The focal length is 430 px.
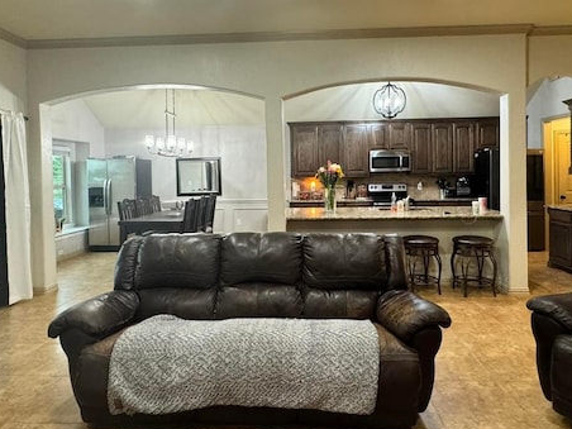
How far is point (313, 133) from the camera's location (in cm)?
801

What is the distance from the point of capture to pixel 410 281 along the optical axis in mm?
5155

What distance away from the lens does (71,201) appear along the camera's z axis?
26.5ft

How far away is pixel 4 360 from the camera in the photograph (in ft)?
11.4

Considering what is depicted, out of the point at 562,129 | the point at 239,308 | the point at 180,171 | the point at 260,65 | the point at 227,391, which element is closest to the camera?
the point at 227,391

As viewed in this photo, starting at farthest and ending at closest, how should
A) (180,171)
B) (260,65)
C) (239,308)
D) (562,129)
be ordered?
(180,171) → (562,129) → (260,65) → (239,308)

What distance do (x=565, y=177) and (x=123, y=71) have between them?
739cm

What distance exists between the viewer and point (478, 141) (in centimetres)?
768

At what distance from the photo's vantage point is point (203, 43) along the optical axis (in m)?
4.77

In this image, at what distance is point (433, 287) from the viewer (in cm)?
510

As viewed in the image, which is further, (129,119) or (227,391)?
(129,119)

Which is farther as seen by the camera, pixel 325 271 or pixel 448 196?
pixel 448 196

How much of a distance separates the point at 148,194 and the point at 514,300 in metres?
6.58

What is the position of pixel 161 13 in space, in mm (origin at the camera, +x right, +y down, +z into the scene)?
(-1216, -1966, 4102)

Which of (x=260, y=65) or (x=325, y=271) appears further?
(x=260, y=65)

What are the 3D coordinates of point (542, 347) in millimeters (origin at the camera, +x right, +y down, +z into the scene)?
(1472, 757, 2510)

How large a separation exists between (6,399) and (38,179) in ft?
9.83

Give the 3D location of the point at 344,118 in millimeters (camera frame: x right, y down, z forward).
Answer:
(1102, -1811, 7947)

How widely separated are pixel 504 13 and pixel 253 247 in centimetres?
342

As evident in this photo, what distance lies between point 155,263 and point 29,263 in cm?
278

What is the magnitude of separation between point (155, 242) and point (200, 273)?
1.37 feet

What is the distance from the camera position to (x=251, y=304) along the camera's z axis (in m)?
2.96

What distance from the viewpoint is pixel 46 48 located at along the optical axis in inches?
195
